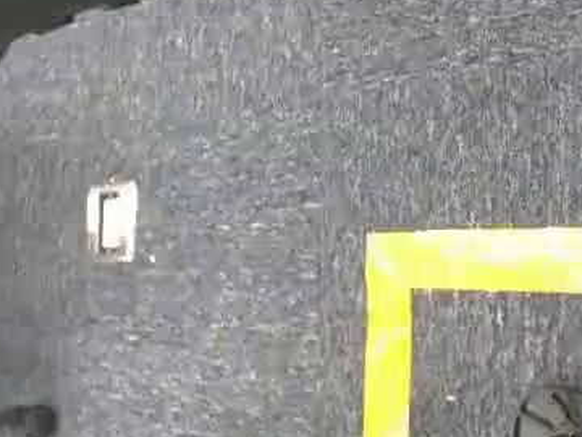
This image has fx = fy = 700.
- What distance is there between the point at (x=212, y=434) and the point at (x=96, y=211)? I need it in millimeters. Answer in JSON.
- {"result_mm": 384}
- Determine the distance from the point at (x=345, y=382) to the point at (x=569, y=152). I need it in millimeters. Answer in JSON.
- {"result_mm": 347}
- Which is more close to camera, the point at (x=13, y=293) or the point at (x=345, y=382)? Answer in JSON.
- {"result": "point at (x=345, y=382)"}
- Quick one: depth of the point at (x=322, y=361)? I need it in millimeters. Answer in JSON.
- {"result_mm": 787}
- depth of the point at (x=96, y=211)
I need it in millimeters. Answer in JSON.
- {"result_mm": 1093}
